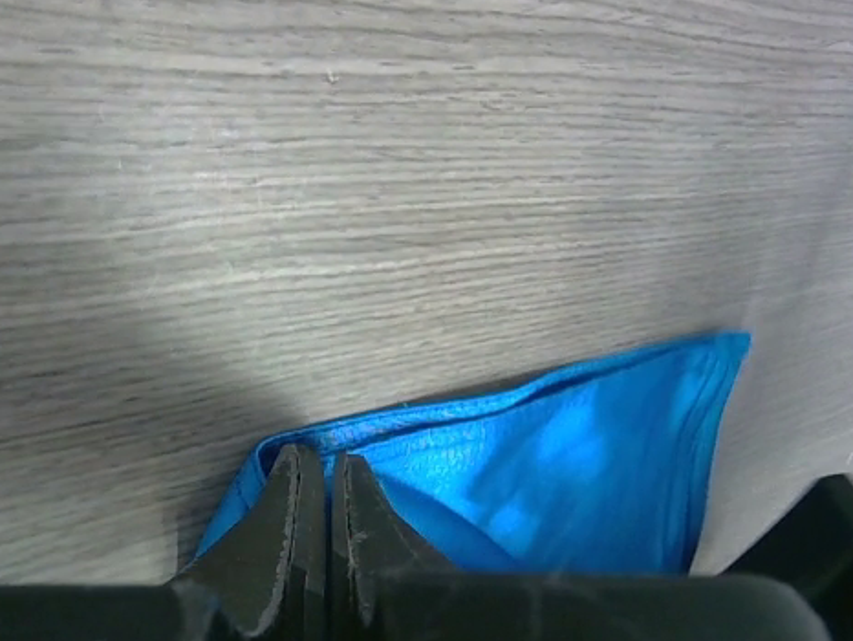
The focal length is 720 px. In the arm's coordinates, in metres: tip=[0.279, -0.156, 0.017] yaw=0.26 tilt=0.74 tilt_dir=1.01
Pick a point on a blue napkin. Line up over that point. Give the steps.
Blue napkin: pixel (572, 469)
Where the gripper would land: (303, 453)
Error right in the image ≈ 0.091 m
Error up in the image ≈ -0.031 m
Image right, in the arm's axes = (cos(yaw), sin(yaw)) = (cos(0.26), sin(0.26)) = (0.966, 0.257)
Image up, in the arm's axes = (-sin(yaw), cos(yaw)) = (-0.257, 0.966)
Move = error right · image right + error up · image up = 0.091 · (0.966, 0.257) + (-0.031) · (-0.257, 0.966) = (0.096, -0.007) m
Goal = tip + move = (0.279, -0.156) + (0.096, -0.007) = (0.375, -0.163) m
Distance to move = √(0.096² + (-0.007)²) = 0.096 m
Lined up before the move (within 0.02 m)? 0.096 ≥ 0.02, so no
